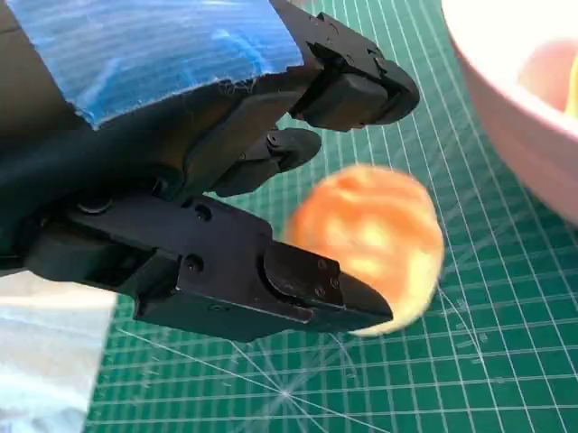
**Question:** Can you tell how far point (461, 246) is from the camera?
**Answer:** 16.8 centimeters

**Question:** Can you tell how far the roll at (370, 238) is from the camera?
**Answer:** 13.8 centimeters

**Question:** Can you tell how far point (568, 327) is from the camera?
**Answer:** 13.5 centimeters

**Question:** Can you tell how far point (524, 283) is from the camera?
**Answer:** 14.9 centimeters

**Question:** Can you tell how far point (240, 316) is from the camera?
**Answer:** 7.8 centimeters

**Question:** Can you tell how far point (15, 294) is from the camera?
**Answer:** 29.9 centimeters

